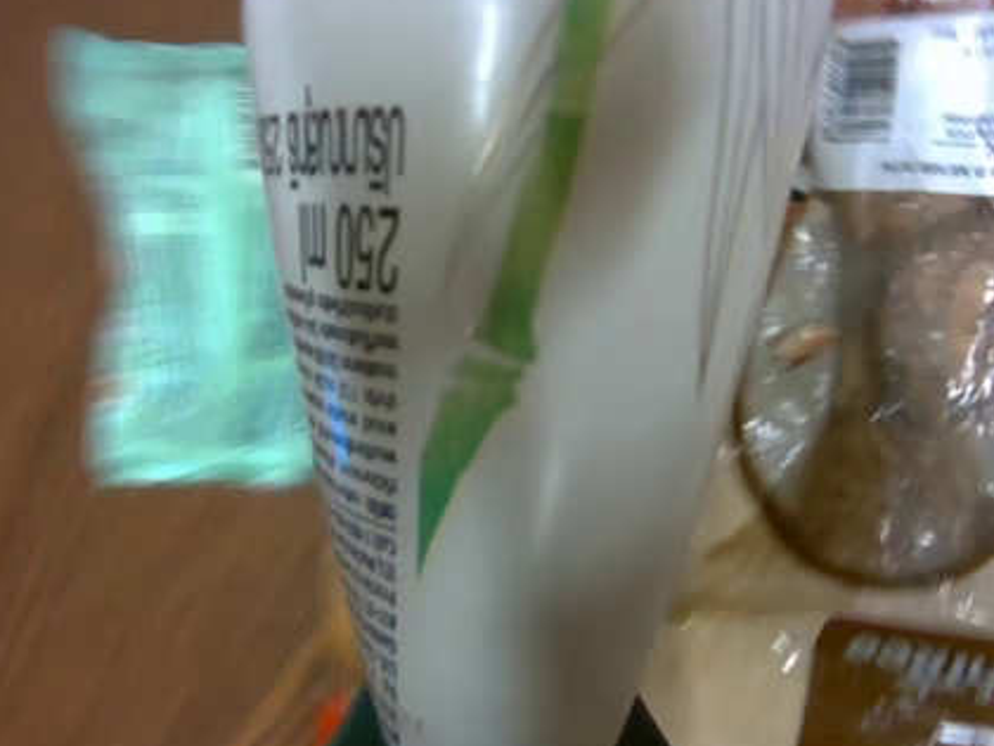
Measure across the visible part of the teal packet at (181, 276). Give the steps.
Physical span ≈ 12.5 cm
Endpoints: (159, 45), (202, 479)
Span in the image = √((202 - 159)² + (479 - 45)²) = 436 px
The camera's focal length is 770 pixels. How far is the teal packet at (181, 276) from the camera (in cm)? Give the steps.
Distance from the camera = focal length × physical span / span in the image = 770 × 12.5 / 436 = 22.1 cm
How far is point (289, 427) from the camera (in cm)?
21.5
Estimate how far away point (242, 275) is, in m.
0.217
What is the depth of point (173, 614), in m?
0.261
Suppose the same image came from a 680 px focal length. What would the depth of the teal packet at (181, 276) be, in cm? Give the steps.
Distance from the camera = focal length × physical span / span in the image = 680 × 12.5 / 436 = 19.5 cm
